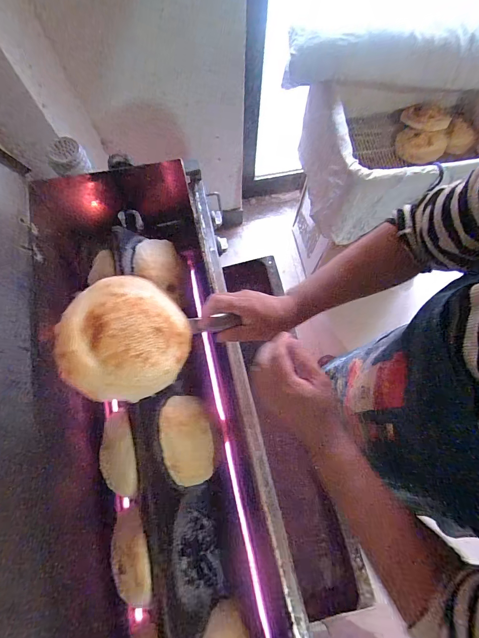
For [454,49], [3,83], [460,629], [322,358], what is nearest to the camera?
[460,629]

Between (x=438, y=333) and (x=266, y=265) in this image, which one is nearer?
(x=438, y=333)

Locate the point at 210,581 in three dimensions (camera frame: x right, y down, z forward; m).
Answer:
(-0.042, 0.384, 0.457)

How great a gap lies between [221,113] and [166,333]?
3.172 ft

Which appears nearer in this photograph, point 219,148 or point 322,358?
point 219,148

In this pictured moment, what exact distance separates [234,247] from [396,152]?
77.8 cm

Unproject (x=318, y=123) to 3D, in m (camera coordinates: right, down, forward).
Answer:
(0.245, -0.604, 0.965)

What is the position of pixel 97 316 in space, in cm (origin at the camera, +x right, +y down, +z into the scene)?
(-14.8, -0.2, 32.7)

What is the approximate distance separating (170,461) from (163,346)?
0.701 feet

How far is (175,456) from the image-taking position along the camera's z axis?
45.9cm

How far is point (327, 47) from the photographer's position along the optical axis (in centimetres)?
72.5

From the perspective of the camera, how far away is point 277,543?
582 mm

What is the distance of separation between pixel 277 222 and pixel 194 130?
649 mm

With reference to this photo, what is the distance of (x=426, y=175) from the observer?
0.748 m

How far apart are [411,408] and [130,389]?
1.001 ft

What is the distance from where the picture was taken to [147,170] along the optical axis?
0.599 metres

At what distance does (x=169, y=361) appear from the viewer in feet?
1.139

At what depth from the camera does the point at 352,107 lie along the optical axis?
966 mm

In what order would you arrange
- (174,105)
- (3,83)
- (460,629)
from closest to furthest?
(460,629) → (3,83) → (174,105)

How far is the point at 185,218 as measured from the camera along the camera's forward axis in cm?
74.5

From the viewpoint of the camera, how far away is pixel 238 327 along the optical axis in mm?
417

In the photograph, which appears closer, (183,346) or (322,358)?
(183,346)

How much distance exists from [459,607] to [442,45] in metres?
1.101
